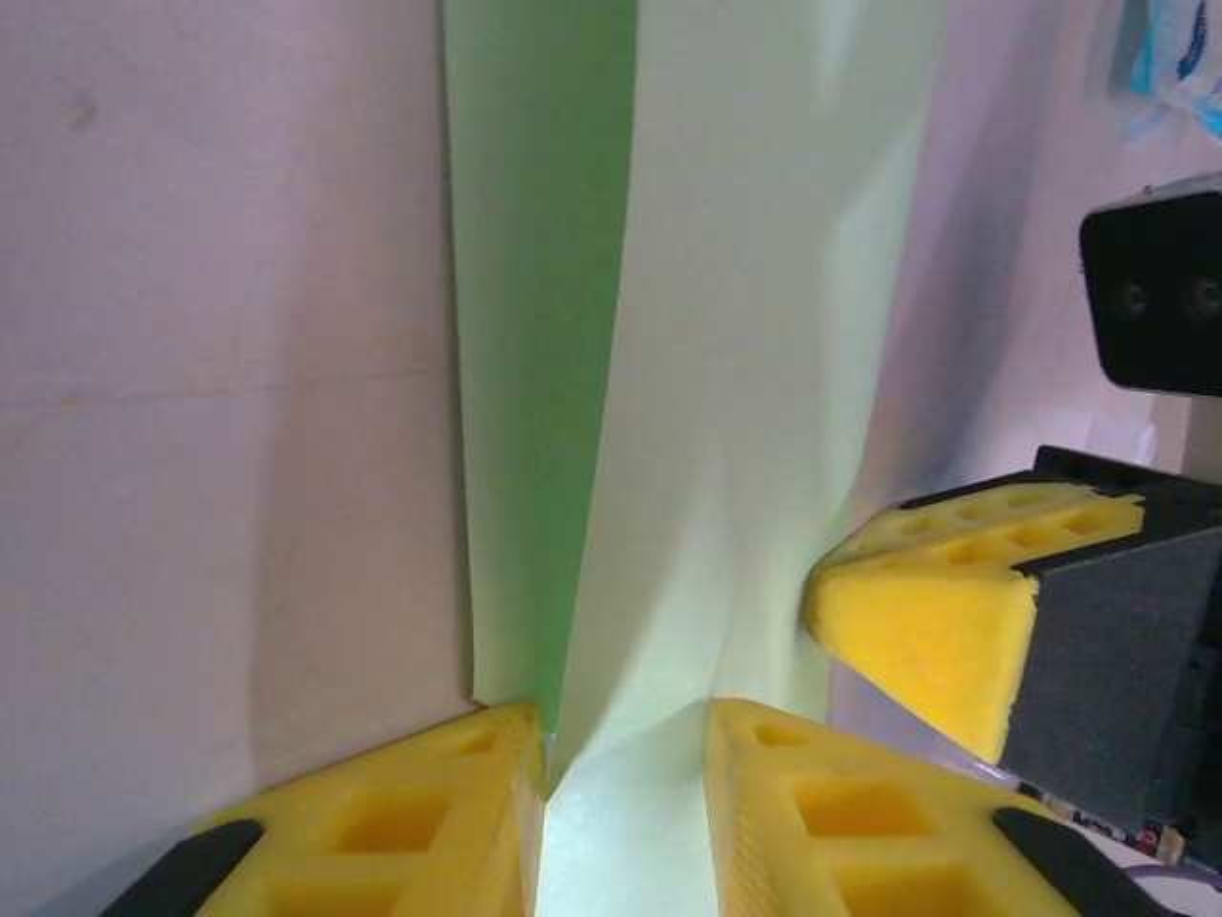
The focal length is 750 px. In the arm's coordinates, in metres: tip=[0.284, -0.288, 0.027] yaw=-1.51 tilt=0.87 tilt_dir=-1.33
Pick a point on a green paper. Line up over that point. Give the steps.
Green paper: at (541, 71)
Spot straight below the gripper: (573, 709)
Gap right in the image ≈ -0.005 m
Gap up in the image ≈ 0.074 m
Image right, in the arm's axes = (cos(yaw), sin(yaw)) = (cos(-1.51), sin(-1.51)) = (0.061, -0.998)
Image up, in the arm's axes = (-sin(yaw), cos(yaw)) = (0.998, 0.061)
Move = gap right * image right + gap up * image up = -0.005 * (0.061, -0.998) + 0.074 * (0.998, 0.061) = (0.074, 0.010) m
Goal = tip + move = (0.284, -0.288) + (0.074, 0.010) = (0.358, -0.278) m
Length of the move = sqrt(0.074^2 + 0.010^2) = 0.075 m
Lined up to begin with (within 0.02 m)? 0.075 >= 0.02, so no
